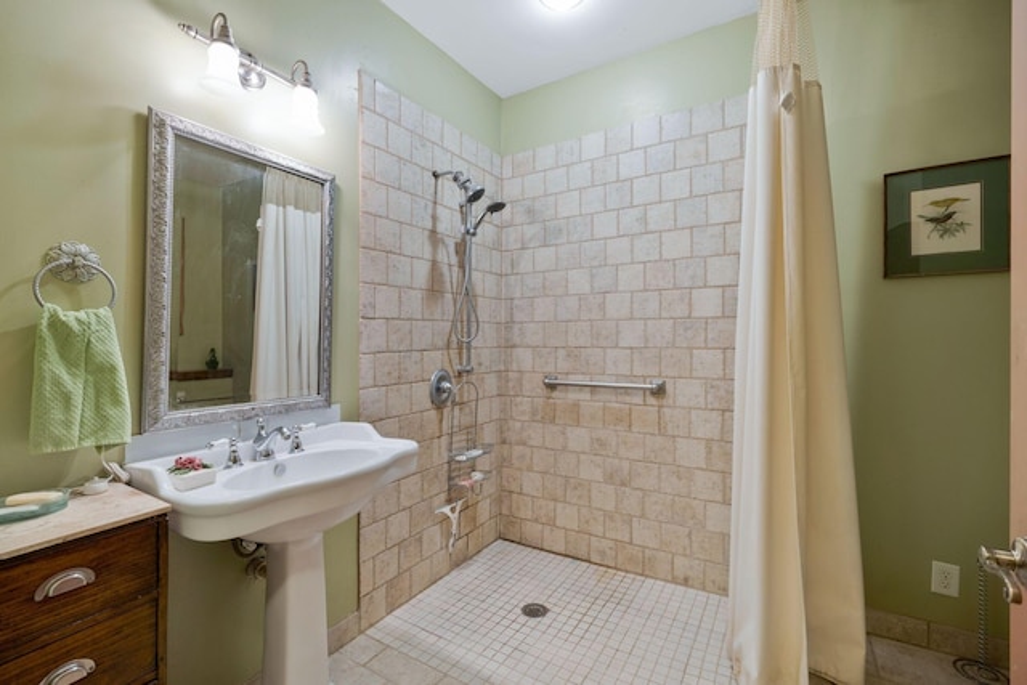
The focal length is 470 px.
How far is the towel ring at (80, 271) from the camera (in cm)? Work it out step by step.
Endpoints: (31, 286), (116, 286)
Real size ≈ 21.6 cm
Size in pixels = 116 - 31 = 85 px
Distance = focal length · real size / size in pixels = 470 · 21.6 / 85 = 119.4 cm
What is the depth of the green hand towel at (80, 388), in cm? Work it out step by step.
Endpoints: (81, 309), (81, 449)
Real size ≈ 34.1 cm
Size in pixels = 449 - 309 = 140 px
Distance = focal length · real size / size in pixels = 470 · 34.1 / 140 = 114.5 cm
